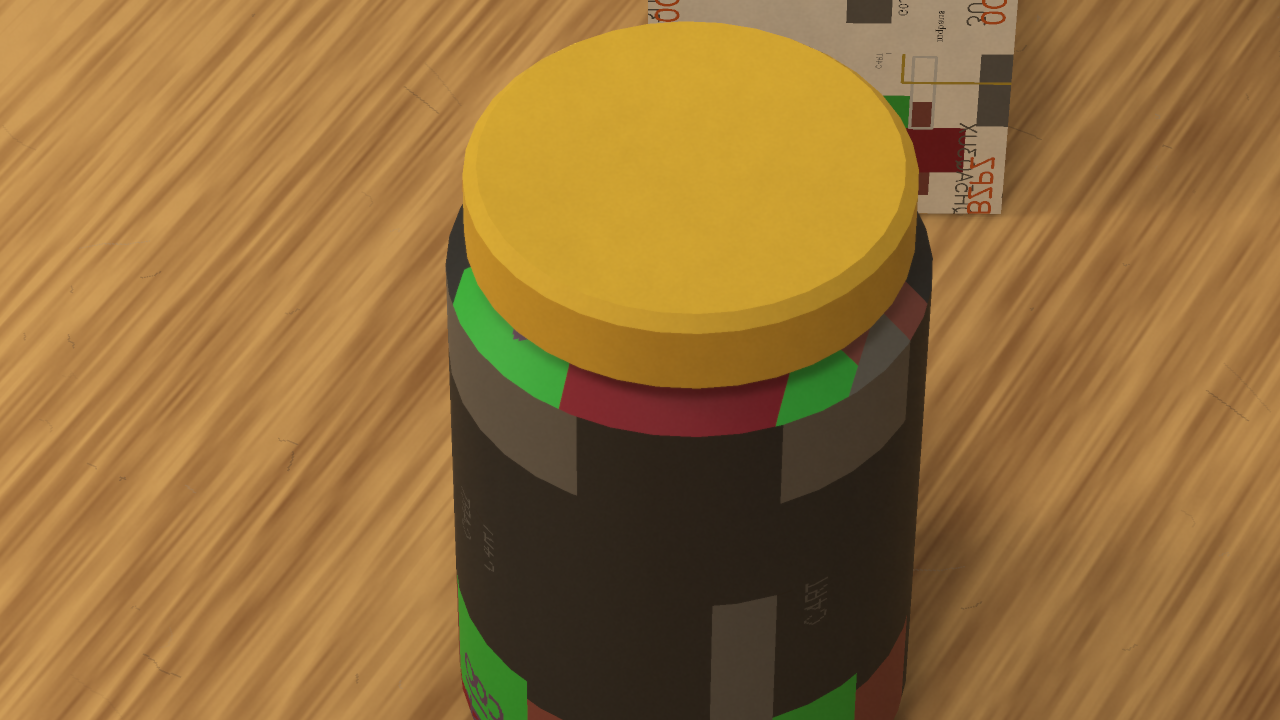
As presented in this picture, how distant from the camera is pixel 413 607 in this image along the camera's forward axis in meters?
0.78

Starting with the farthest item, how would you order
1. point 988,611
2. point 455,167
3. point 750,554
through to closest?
point 455,167 > point 988,611 > point 750,554

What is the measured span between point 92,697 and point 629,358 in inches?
5.54

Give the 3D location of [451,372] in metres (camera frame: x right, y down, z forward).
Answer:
(-0.028, 0.002, 0.711)

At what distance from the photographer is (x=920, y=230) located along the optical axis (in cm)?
70.7

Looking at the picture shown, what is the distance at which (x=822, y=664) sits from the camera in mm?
723

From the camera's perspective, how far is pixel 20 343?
82.5 cm

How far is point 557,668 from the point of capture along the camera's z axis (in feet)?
2.37

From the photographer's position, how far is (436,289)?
0.83 metres

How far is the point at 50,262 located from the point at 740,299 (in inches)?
8.20

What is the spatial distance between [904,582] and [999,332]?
10.3 cm

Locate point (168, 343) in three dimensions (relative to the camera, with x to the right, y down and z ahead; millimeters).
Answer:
(-83, -3, 825)

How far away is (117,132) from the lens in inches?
34.01

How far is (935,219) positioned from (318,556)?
135mm

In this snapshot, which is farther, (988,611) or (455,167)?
(455,167)

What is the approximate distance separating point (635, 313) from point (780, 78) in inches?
2.12

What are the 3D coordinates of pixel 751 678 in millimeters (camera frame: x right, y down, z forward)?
(17, 48, 717)

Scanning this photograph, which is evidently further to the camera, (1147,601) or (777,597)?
(1147,601)

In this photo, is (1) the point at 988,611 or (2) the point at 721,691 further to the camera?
(1) the point at 988,611

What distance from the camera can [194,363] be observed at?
82.2 cm

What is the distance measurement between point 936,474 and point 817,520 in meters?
0.11

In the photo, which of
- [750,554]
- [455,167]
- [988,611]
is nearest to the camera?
[750,554]

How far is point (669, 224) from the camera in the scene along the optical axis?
680mm
